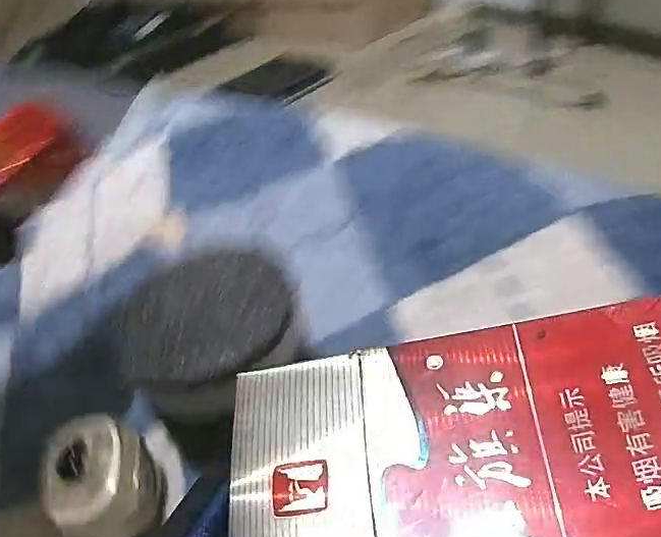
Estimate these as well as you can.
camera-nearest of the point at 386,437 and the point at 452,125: the point at 386,437
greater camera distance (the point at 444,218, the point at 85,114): the point at 85,114
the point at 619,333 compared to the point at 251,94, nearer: the point at 619,333
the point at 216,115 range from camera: 0.451 m
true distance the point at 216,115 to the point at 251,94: 1.166 m
